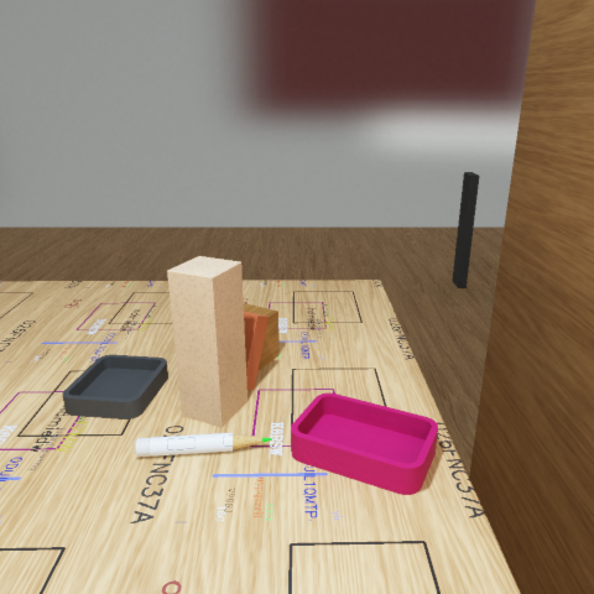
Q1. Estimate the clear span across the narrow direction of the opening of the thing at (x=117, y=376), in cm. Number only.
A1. 8.1

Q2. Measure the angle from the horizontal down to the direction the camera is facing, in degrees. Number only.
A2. 21

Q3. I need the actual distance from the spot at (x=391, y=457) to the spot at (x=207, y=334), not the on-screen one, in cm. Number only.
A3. 22.9

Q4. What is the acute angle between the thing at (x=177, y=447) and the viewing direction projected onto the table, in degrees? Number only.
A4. 85

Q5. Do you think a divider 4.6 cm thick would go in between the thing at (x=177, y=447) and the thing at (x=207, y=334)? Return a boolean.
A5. False

